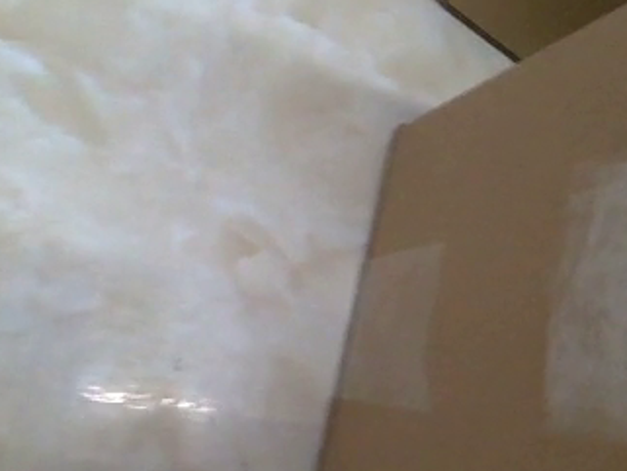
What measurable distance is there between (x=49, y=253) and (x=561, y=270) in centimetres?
14.1

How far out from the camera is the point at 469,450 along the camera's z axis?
0.162m

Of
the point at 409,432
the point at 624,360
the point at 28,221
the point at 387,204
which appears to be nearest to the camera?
the point at 624,360

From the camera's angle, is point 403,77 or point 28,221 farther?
point 403,77

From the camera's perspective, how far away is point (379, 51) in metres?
0.267

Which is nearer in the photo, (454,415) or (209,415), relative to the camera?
(454,415)

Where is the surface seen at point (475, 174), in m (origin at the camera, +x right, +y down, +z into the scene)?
(0.042, -0.015, 0.198)

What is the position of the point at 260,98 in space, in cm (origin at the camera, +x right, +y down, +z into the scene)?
(-1.7, -4.3, 24.9)

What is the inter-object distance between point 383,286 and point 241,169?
5.7 cm

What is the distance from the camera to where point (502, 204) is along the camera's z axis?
181 millimetres

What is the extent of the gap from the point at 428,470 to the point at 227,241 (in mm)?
97

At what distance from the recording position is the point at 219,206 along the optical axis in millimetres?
238

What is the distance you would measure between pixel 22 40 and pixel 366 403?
14.3cm

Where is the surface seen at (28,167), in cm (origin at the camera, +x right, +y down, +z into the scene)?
(-8.0, -1.9, 22.1)

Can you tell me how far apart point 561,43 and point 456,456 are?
9.7cm

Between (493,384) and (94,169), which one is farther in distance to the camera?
(94,169)

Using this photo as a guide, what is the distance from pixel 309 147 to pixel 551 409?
13.4cm

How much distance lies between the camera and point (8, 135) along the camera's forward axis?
22.0 centimetres

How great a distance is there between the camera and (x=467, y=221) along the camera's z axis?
0.636 feet

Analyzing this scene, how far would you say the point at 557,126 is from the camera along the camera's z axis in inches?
6.68

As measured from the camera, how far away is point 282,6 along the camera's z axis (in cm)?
25.6

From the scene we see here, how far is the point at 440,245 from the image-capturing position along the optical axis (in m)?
0.204

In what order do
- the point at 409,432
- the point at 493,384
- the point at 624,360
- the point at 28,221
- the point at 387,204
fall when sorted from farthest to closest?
1. the point at 387,204
2. the point at 28,221
3. the point at 409,432
4. the point at 493,384
5. the point at 624,360
